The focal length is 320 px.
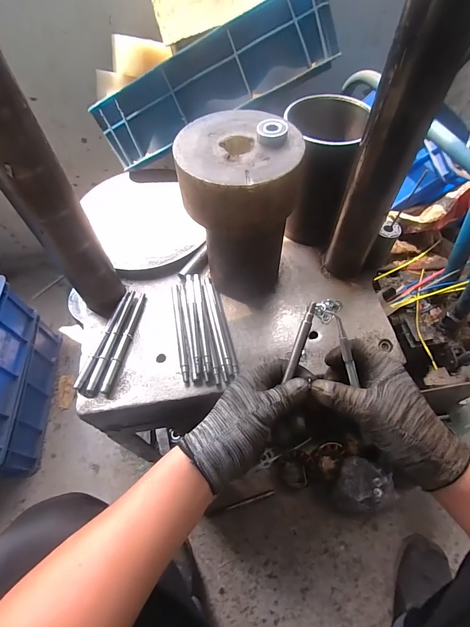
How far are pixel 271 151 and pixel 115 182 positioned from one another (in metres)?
0.410

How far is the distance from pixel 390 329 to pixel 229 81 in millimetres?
485

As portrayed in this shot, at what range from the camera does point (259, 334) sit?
48.2 centimetres

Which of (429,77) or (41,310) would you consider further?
(41,310)

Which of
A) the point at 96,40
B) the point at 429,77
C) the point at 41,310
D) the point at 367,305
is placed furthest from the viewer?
the point at 41,310

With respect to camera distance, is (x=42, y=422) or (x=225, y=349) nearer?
(x=225, y=349)

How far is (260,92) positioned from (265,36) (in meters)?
0.073

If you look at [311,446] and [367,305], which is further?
[311,446]

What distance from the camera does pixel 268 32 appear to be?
50.8 cm

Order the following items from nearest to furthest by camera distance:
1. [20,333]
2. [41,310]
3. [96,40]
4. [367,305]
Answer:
[367,305]
[96,40]
[20,333]
[41,310]

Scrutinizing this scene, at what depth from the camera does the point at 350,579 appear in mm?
666

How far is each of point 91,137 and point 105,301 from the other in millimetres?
613

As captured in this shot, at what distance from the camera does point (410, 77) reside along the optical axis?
29.8cm

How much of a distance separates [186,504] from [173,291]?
0.309 metres

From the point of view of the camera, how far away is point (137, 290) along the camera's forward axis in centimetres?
52.3

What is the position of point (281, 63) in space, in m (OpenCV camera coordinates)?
(0.076, -0.412, 0.532)

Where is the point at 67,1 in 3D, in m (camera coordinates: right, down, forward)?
(-0.329, -0.611, 0.633)

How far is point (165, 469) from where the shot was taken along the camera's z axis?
30.8 centimetres

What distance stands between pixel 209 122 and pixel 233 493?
2.424 feet

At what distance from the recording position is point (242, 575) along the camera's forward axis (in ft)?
2.217

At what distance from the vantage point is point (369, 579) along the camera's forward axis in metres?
0.674

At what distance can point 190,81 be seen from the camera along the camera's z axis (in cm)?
55.0

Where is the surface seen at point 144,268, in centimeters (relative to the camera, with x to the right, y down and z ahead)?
(-14.8, -7.4, 52.6)
